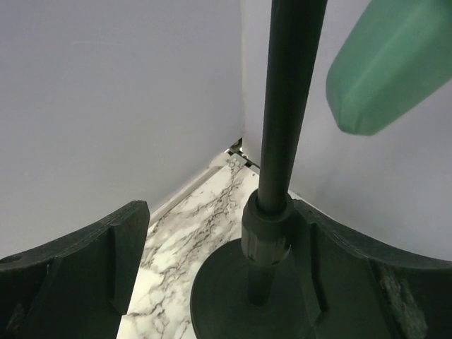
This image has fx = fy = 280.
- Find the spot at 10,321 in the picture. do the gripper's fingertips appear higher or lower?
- Higher.
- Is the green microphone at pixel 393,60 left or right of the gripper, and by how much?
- Right 0.043 metres.
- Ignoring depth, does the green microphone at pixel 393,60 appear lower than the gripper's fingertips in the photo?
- No.
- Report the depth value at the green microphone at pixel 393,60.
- Approximately 0.061 metres.
